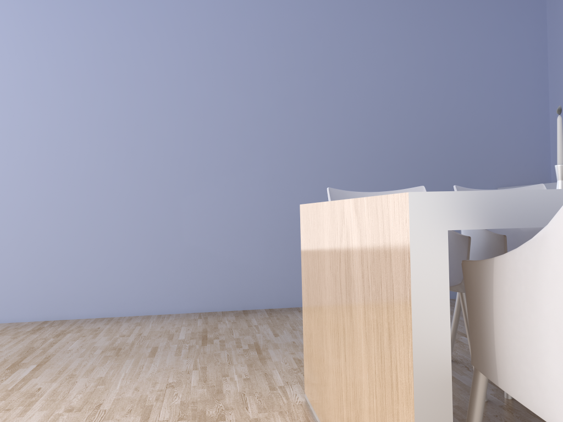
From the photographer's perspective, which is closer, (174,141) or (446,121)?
(174,141)

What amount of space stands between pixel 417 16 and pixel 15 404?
3523 mm

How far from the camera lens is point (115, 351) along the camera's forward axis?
8.17 ft

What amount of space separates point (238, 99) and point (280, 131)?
0.37 meters

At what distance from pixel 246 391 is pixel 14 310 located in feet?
7.04

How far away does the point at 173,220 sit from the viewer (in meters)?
3.42

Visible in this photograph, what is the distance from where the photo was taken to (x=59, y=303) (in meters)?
3.30

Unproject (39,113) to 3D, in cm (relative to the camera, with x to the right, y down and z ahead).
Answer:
(-163, -66, 329)

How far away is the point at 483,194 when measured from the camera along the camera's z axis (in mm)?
843

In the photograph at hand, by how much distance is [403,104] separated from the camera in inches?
144

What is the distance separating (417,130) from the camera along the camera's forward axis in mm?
3686

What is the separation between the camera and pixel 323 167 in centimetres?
358

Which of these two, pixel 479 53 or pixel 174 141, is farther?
pixel 479 53

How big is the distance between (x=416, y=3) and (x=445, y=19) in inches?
10.2

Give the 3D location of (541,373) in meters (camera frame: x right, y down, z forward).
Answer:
(0.39, 0.24, 0.73)

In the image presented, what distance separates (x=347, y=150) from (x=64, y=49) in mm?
2096

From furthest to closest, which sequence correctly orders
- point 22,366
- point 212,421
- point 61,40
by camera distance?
1. point 61,40
2. point 22,366
3. point 212,421

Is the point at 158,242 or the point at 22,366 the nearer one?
the point at 22,366

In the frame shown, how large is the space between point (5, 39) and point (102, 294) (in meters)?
1.83

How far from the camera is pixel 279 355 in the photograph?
7.74ft

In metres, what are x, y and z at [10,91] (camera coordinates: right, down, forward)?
(-1.82, -0.80, 3.27)

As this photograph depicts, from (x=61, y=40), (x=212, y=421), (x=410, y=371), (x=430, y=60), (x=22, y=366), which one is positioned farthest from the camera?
(x=430, y=60)

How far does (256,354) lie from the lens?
238cm
